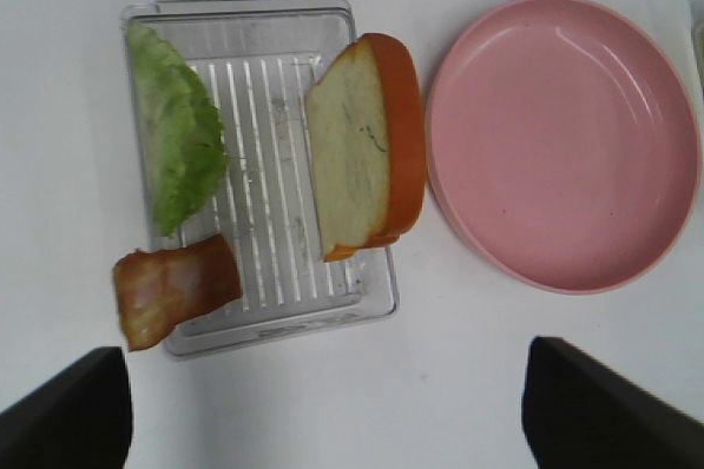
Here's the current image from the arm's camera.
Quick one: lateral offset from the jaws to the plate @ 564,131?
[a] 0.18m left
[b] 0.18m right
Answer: [b] 0.18m right
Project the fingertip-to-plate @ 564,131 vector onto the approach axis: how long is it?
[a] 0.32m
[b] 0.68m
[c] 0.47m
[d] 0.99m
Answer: [a] 0.32m
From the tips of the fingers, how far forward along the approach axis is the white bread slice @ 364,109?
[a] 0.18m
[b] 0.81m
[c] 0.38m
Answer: [a] 0.18m
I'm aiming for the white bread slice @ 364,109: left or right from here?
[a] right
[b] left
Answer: [a] right
